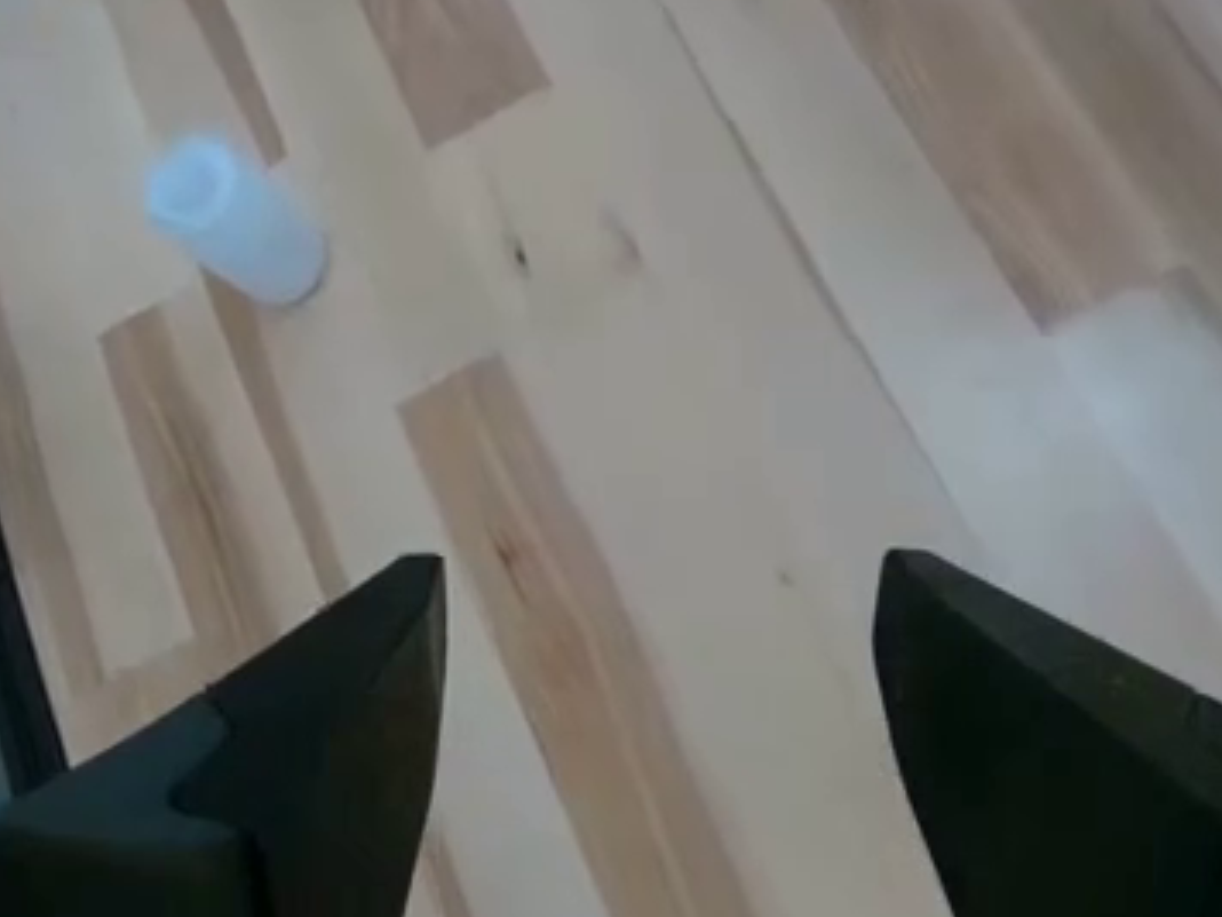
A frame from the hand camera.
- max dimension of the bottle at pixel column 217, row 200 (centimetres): 6.2
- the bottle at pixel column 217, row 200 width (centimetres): 3.4
